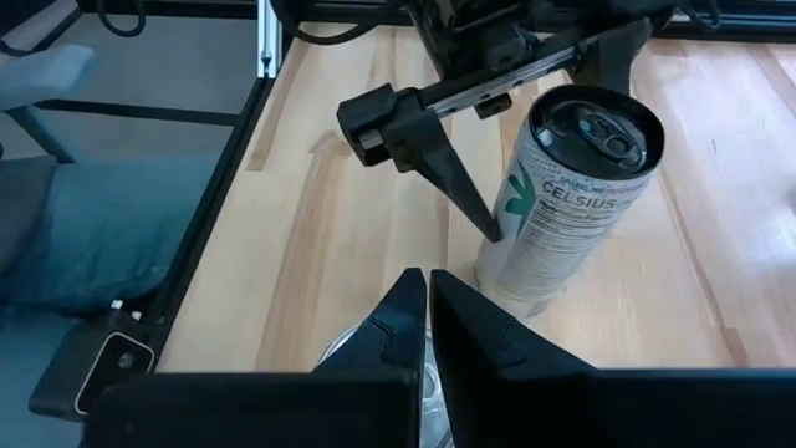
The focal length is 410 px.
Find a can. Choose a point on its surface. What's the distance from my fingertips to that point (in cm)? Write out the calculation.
Where the fingertips would meet: pixel (435, 288), depth ~ 10.9 cm
Can: pixel (590, 141), depth ~ 15.4 cm
Forward = object depth - fingertip depth = 15.4 - 10.9 = 4.5 cm
Right of the fingertips ~ 6.4 cm
Down from the fingertips ~ -4.9 cm
Total distance = sqrt(forward**2 + right**2 + down**2) = sqrt(4.5**2 + 6.4**2 + (-4.9)**2) = 9.2 cm
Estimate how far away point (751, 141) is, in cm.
37.0
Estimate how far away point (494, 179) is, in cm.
35.0
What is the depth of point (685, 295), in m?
0.287
